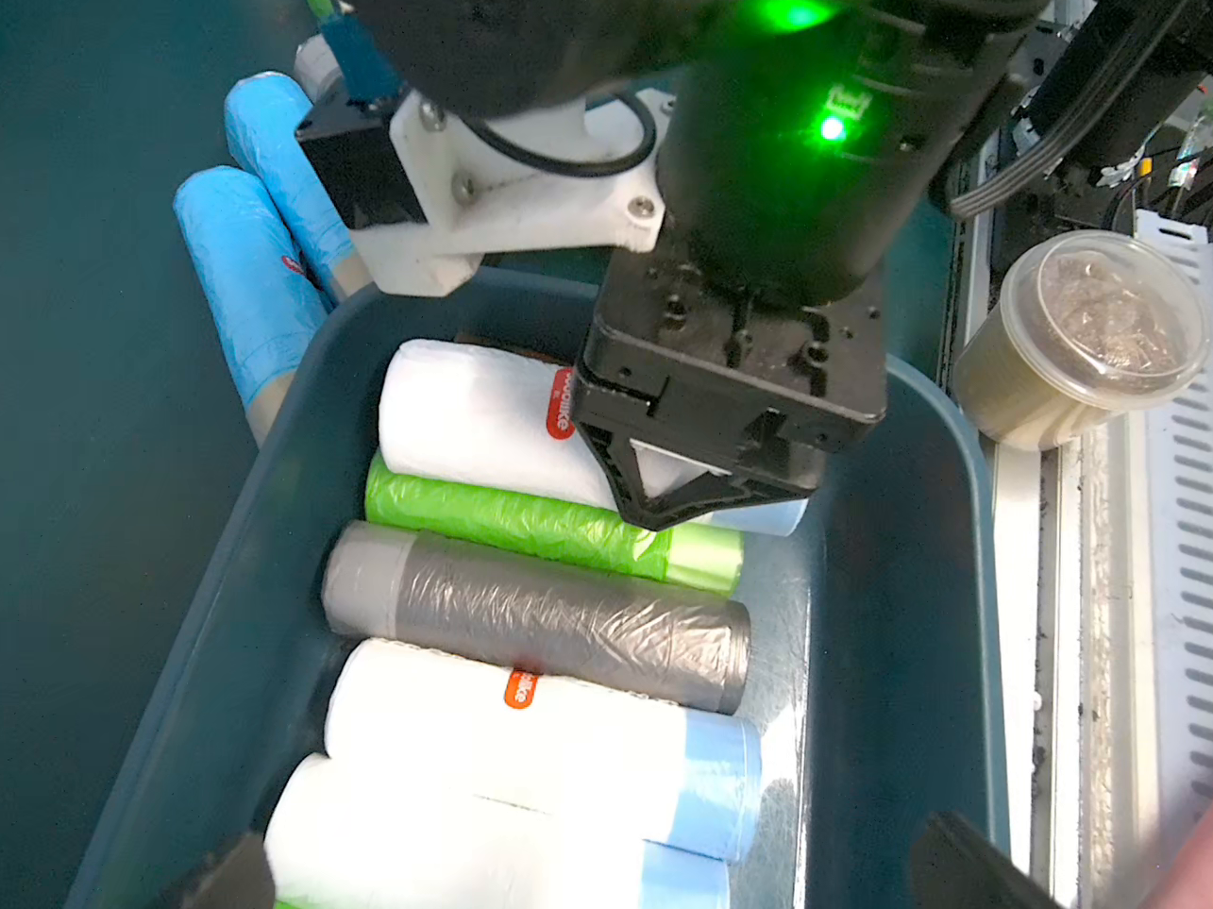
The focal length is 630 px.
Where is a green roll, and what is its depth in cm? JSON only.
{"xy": [551, 530], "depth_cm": 24.3}
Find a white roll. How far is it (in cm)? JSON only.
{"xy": [633, 765], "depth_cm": 20.7}
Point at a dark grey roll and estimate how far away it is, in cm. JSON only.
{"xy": [438, 592], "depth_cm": 23.0}
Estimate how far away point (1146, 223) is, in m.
0.36
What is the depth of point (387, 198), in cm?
15.8
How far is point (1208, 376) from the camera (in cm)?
32.6
